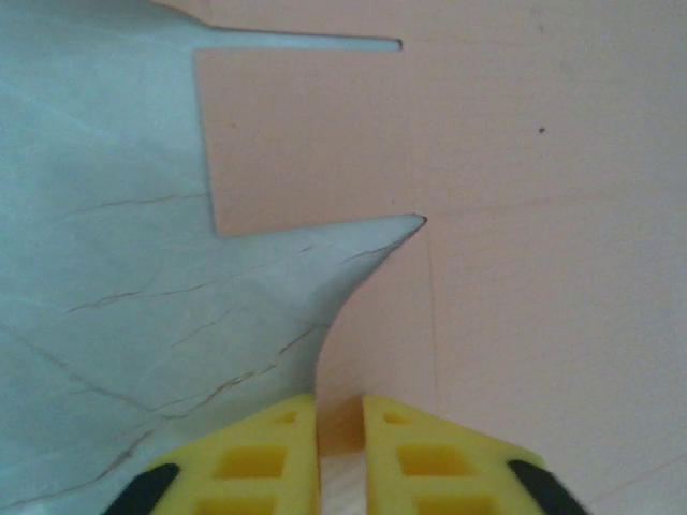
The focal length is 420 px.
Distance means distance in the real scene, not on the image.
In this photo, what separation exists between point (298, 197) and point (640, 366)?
13.1 cm

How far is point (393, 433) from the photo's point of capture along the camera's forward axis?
2.82 inches

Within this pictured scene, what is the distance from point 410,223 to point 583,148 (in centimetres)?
6.0

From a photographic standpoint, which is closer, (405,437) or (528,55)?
(405,437)

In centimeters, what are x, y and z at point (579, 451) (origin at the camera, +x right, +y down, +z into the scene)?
(7.7, 6.1, 13.2)

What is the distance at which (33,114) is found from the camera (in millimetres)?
69

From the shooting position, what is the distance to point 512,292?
112mm

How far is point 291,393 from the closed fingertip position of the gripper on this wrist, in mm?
12

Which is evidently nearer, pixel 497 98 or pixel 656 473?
pixel 497 98

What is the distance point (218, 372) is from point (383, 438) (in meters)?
0.036

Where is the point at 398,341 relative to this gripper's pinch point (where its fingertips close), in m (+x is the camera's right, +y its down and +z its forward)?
(0.014, -0.016, 0.007)

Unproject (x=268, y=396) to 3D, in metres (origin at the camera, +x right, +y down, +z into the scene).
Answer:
(-0.015, 0.030, 0.091)

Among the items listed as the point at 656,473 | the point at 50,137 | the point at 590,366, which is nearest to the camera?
the point at 50,137

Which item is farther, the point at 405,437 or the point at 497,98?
the point at 497,98

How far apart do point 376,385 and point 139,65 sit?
8.2 centimetres

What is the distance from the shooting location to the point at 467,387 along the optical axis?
0.110m

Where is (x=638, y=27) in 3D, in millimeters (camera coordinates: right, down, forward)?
(87, -67, 120)

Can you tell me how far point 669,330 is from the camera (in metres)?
0.144

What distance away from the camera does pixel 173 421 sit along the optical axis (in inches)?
3.30

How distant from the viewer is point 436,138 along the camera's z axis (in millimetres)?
99

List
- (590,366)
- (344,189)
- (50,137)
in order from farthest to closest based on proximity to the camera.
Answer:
(590,366) > (344,189) > (50,137)

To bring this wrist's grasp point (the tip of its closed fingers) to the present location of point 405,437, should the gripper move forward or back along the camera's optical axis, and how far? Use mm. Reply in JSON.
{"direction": "back", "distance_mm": 22}

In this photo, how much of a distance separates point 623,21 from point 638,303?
0.085 m

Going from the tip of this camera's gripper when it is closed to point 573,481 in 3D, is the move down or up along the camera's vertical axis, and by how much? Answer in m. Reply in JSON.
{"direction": "down", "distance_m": 0.036}

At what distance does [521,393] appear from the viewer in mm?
118

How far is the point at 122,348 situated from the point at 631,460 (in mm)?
166

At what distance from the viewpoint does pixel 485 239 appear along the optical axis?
0.107 m
